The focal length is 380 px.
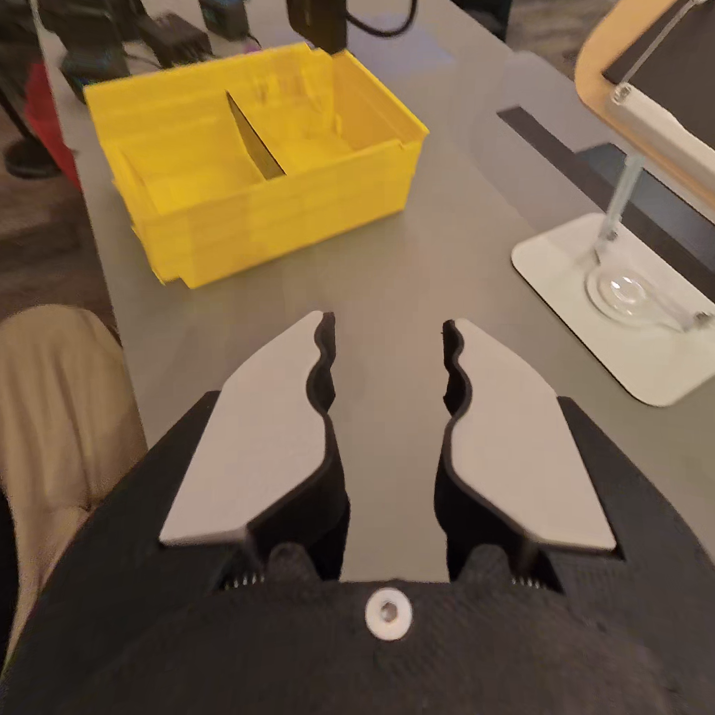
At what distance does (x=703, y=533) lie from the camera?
292 mm

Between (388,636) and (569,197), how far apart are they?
1.875 ft

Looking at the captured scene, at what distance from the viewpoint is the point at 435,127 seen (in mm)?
553

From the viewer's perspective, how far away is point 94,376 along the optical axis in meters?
0.395

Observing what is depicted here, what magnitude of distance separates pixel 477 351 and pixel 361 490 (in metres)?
0.241

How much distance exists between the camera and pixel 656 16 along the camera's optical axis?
28.0cm

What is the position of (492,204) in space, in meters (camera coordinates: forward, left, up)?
(0.476, -0.175, 0.197)

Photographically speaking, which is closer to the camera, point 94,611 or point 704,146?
point 94,611

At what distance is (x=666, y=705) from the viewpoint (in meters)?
0.040

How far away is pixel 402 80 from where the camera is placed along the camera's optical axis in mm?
616

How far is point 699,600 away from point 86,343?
1.570 ft

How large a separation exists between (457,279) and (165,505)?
15.59 inches

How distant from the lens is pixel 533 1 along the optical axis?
2.328 metres

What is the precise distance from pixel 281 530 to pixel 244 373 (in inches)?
1.72

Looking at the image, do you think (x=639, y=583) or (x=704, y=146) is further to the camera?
(x=704, y=146)

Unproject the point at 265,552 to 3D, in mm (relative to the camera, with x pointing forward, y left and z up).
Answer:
(66, 15, -32)

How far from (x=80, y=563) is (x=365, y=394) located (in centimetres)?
29.9

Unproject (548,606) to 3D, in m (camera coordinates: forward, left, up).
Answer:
(0.049, -0.025, -0.032)

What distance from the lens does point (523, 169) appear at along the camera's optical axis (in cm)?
50.8

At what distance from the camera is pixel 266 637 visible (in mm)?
49
